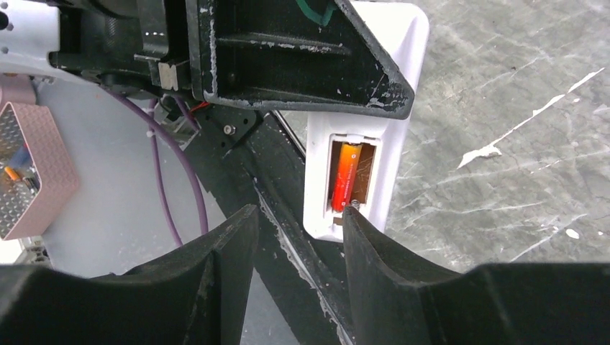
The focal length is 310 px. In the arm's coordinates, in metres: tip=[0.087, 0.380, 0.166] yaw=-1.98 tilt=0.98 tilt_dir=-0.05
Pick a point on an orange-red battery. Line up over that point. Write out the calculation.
Orange-red battery: at (350, 149)
Spot straight below the gripper: (321, 205)
Gap right in the image ≈ 0.021 m
Gap up in the image ≈ 0.029 m
Image right, in the arm's axes = (cos(yaw), sin(yaw)) = (cos(-1.98), sin(-1.98)) = (-0.398, -0.917)
Image up, in the arm's axes = (-sin(yaw), cos(yaw)) = (0.917, -0.398)
Move = gap right × image right + gap up × image up = 0.021 × (-0.398, -0.917) + 0.029 × (0.917, -0.398) = (0.018, -0.031) m
Target = tip + move = (0.087, 0.380) + (0.018, -0.031) = (0.105, 0.349) m
Length of the move = √(0.018² + (-0.031)²) = 0.036 m
Lined up to begin with (within 0.02 m)? 0.036 ≥ 0.02, so no
